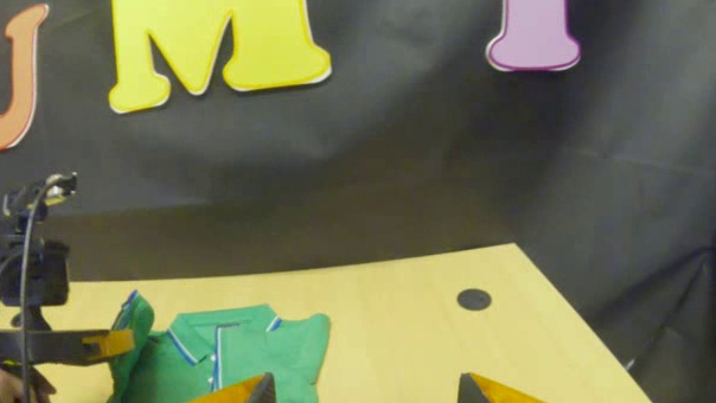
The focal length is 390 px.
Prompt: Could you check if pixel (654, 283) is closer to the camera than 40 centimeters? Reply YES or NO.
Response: NO

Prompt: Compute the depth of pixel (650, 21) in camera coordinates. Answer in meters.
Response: 0.416 meters, roughly.

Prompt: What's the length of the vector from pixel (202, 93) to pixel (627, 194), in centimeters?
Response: It comes to 70.5 centimeters.

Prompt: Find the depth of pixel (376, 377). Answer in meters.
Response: About 0.395 meters from the camera.

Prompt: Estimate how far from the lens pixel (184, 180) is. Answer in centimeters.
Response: I'd say 52.7 centimeters.

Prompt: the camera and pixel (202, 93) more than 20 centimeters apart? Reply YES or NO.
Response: YES

